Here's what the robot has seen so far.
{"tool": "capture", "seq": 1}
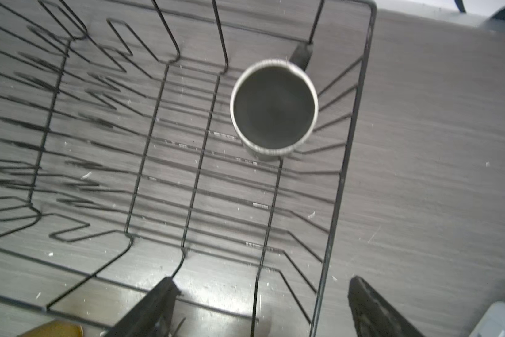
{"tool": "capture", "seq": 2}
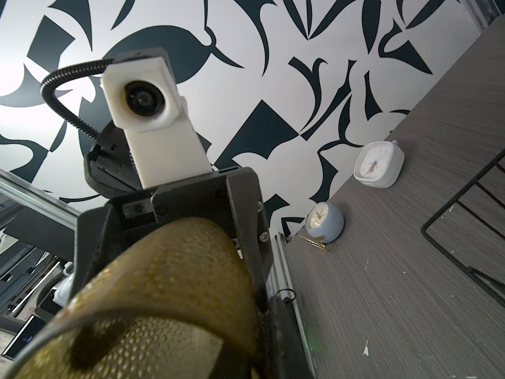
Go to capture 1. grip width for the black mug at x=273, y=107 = 79mm
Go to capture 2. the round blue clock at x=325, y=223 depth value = 514mm
